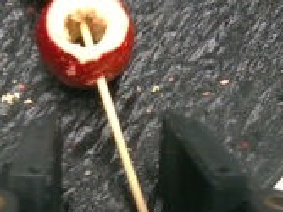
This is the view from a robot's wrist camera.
From the camera, how far is the wooden skewer located at x=134, y=182? No need to be exact. Tell me briefly. Looks like 0.10 m.
If I'm looking through this camera, how far away is the surface at x=12, y=28? No need to be exact. Tell me briefly. Approximately 0.13 m.
the depth at the surface at x=129, y=146? No need to be exact. Tell me briefly. Depth: 0.12 m.
The surface at x=88, y=16 to the wooden skewer located at x=134, y=182, how far? No need to be exact. Tell me briefly. I'd say 0.05 m.
From the camera, how far is the red hollowed fruit located at x=84, y=36? No need to be exact. Tell me briefly. Estimated at 0.12 m.
How far is the surface at x=129, y=146 from the red hollowed fruit located at x=84, y=36? No need to be exact. Tell me briefly. About 0.04 m.
